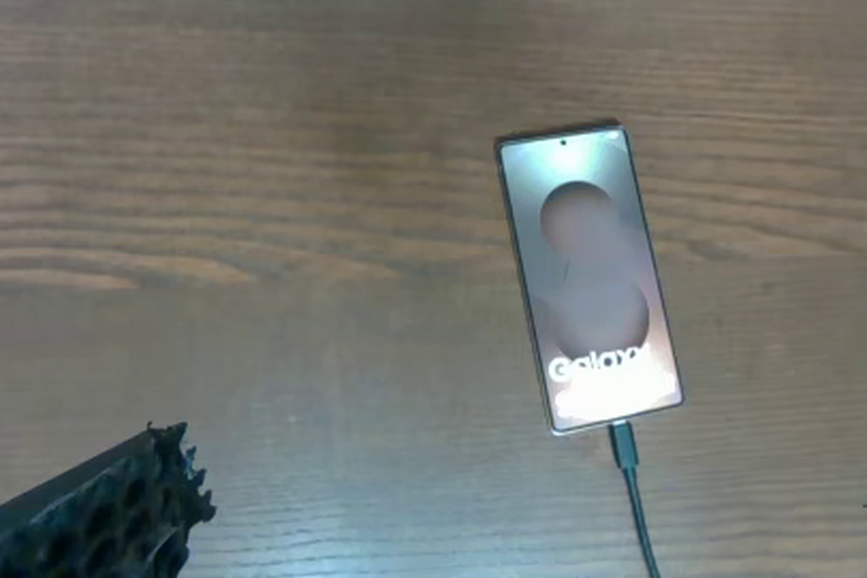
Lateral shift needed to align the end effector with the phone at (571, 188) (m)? right by 0.025 meters
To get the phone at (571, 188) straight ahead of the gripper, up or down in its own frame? down
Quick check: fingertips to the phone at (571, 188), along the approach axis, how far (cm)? 29.0 centimeters
